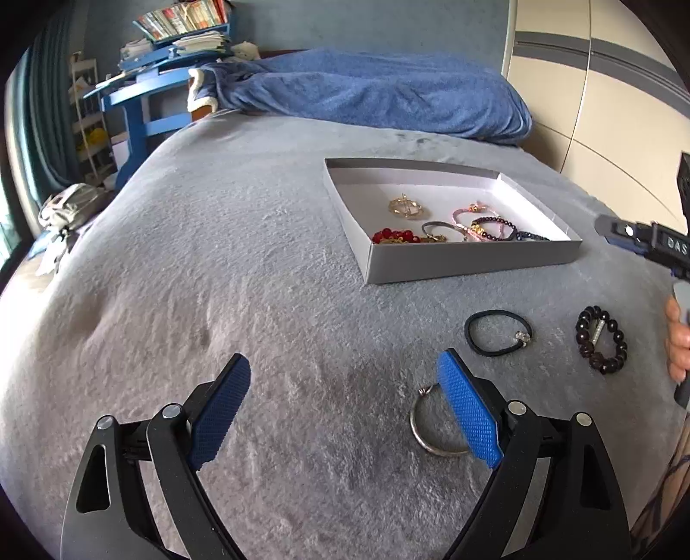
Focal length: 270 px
| depth to the shallow white box at (466,259) | 19.3 cm |
| camera-to-blue blanket at (380,95) distance | 77.6 cm |
| pixel (336,63) observed depth | 84.8 cm |
| proximity winner pixel (149,168) vs pixel (421,378) | pixel (421,378) |
